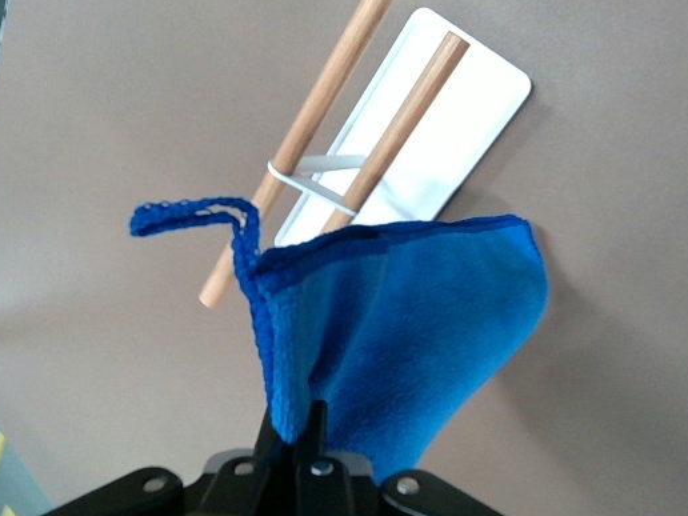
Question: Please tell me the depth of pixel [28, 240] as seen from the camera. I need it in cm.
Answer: 69.5 centimetres

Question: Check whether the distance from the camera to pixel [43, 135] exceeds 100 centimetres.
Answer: no

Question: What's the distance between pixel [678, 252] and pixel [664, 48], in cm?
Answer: 13.1 centimetres

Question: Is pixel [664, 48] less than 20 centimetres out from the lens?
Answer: no

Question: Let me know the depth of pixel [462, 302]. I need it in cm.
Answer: 19.6 centimetres

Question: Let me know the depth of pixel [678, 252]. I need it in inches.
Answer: 13.6 inches

